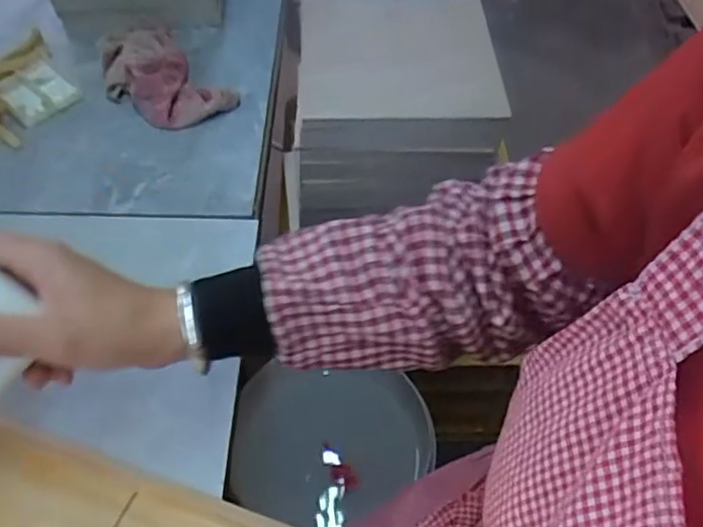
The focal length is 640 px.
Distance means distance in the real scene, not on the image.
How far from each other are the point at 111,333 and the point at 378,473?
55.4 cm

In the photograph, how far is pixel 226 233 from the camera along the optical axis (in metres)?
0.561

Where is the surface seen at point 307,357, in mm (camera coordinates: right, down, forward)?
(-27, 58, 393)

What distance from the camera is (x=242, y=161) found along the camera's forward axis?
600 millimetres

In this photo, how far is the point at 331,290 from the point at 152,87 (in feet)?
1.171

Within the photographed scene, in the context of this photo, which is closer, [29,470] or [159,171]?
[29,470]

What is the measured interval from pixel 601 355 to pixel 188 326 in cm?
24.4

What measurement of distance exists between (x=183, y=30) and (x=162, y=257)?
0.295m

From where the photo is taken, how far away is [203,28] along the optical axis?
0.718m

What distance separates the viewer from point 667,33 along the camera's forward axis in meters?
1.761

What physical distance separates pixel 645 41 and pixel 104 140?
1611 millimetres

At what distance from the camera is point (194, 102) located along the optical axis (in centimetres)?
63.1

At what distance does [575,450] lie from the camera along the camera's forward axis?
0.232m

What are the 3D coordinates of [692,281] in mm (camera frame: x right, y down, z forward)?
(111, 6, 209)

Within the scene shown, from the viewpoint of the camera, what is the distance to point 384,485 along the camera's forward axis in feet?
2.703

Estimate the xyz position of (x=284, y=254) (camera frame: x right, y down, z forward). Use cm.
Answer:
(-4.1, -0.5, 39.5)

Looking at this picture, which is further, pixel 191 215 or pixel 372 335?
pixel 191 215

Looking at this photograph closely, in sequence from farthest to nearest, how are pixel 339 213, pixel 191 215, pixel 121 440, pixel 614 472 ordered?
1. pixel 339 213
2. pixel 191 215
3. pixel 121 440
4. pixel 614 472

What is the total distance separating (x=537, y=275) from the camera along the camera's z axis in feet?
1.123

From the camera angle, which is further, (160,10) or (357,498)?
(357,498)

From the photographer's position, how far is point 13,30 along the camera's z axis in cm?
74.1

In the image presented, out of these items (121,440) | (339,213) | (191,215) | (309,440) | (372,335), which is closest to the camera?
(372,335)

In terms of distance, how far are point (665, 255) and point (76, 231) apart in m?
0.487
